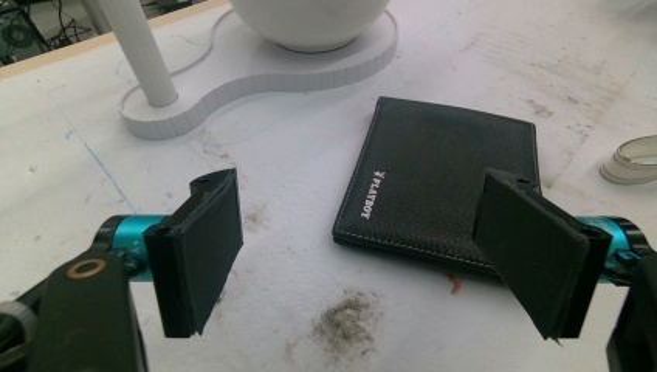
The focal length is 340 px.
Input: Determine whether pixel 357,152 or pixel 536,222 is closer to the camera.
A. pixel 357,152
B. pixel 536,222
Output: B
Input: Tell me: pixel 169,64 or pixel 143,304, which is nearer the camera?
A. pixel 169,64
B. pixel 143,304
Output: B
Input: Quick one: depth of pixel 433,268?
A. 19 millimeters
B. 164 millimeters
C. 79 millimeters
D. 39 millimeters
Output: B
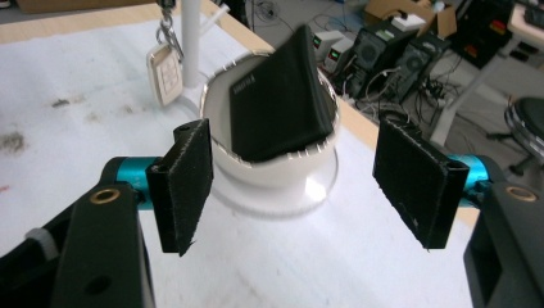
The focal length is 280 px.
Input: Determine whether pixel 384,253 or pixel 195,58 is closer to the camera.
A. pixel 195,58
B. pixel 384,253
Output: B
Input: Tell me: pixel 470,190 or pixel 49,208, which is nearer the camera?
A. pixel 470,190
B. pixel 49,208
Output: A
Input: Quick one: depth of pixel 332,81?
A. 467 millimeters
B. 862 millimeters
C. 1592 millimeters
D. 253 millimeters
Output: C
